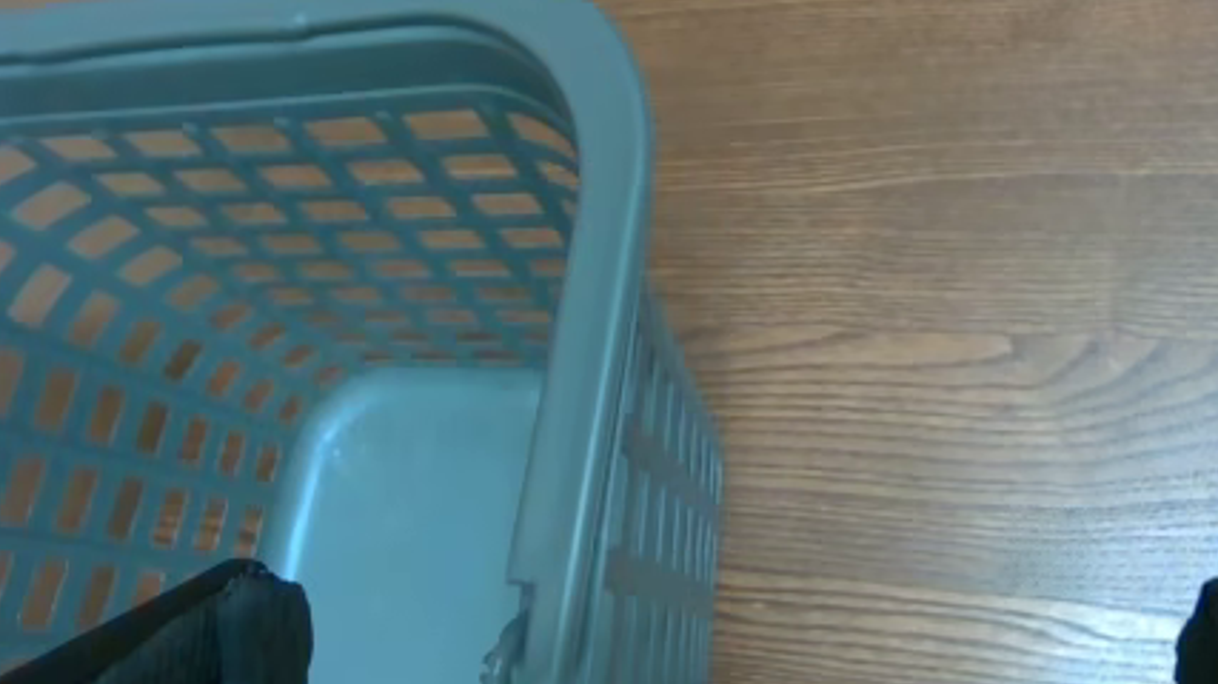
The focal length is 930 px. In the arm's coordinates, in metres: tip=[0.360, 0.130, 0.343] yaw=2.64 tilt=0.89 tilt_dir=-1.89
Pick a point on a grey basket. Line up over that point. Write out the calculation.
Grey basket: at (212, 226)
Going straight down, the gripper lands at: (898, 682)
Error right in the picture ≈ -0.244 m
Error up in the picture ≈ 0.158 m
Picture right, in the arm's axes = (cos(yaw), sin(yaw)) = (cos(2.64), sin(2.64)) = (-0.877, 0.481)
Picture up, in the arm's axes = (-sin(yaw), cos(yaw)) = (-0.481, -0.877)
Move = error right × picture right + error up × picture up = -0.244 × (-0.877, 0.481) + 0.158 × (-0.481, -0.877) = (0.138, -0.256) m
Goal = tip + move = (0.360, 0.130) + (0.138, -0.256) = (0.498, -0.126) m
Distance to move = √(0.138² + (-0.256)²) = 0.291 m
Lined up before moving (within 0.02 m)? 0.291 ≥ 0.02, so no
